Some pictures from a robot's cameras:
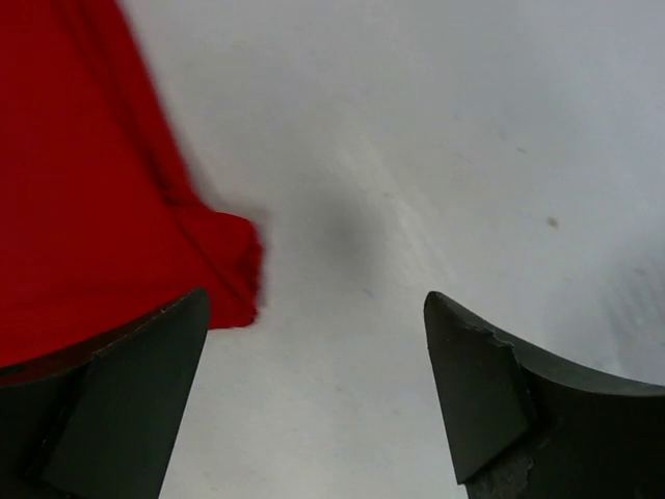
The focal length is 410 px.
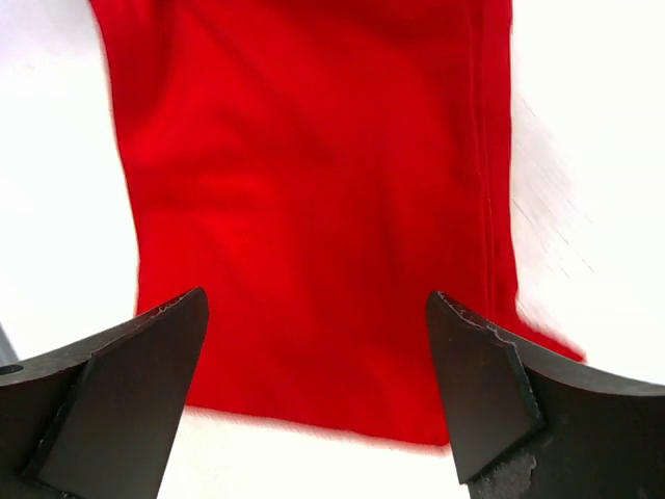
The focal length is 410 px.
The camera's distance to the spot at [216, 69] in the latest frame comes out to 10.7 inches.
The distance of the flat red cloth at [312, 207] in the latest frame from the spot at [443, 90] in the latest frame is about 4.4 inches.
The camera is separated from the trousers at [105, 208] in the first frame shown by 10.9 inches.
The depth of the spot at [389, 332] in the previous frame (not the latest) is 11.8 inches.
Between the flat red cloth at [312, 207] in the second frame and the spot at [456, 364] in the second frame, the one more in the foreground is the spot at [456, 364] in the second frame.
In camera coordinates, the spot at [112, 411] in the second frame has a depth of 3.4 inches.
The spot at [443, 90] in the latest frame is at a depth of 10.0 inches.
